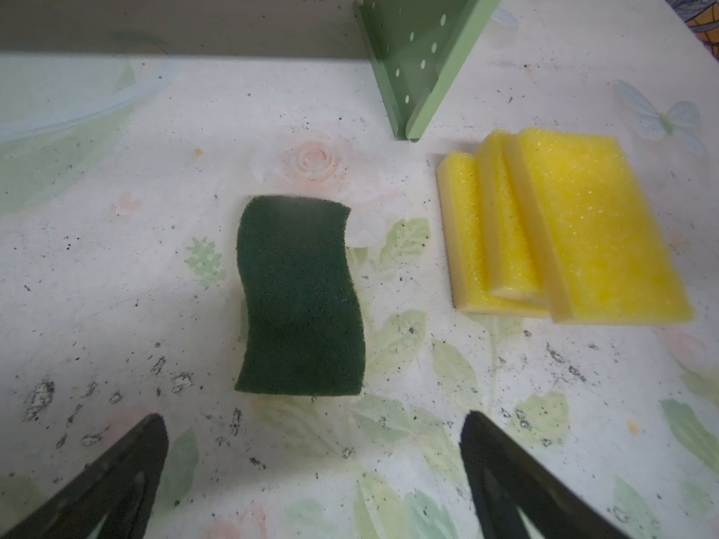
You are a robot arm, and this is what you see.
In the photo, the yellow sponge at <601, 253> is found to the right of the gripper.
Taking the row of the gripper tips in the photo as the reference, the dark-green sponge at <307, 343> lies above it.
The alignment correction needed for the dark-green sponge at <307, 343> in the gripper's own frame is 0.3 cm to the left and 2.4 cm down.
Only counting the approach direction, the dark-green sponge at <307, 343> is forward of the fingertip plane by 6.7 cm.
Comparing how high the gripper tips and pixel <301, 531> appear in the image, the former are higher.
